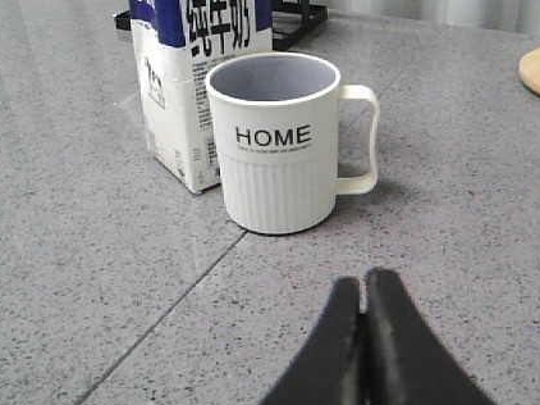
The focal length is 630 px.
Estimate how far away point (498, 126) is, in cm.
54.0
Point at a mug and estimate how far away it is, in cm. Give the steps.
Position in the image: (287, 86)
Endpoints: (285, 52), (313, 226)
Size in the image = √((313 − 285)² + (226 − 52)²) = 176 px
Actual size ≈ 11.5 cm
Distance = focal length × actual size ÷ size in the image = 630 × 11.5 ÷ 176 = 41.2 cm
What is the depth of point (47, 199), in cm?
43.9
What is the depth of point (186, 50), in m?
0.389
